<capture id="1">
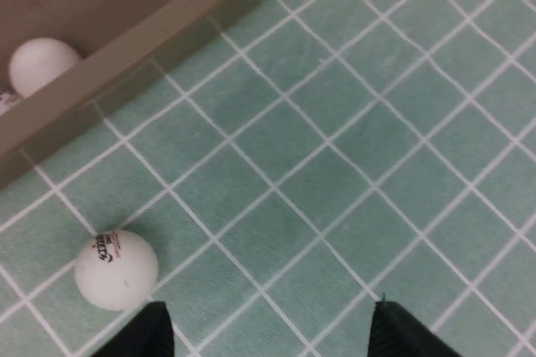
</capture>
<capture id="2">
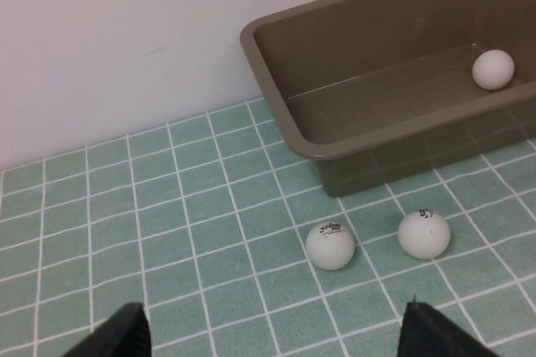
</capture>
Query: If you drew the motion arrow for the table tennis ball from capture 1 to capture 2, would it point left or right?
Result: right
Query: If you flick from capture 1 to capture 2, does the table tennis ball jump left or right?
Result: right
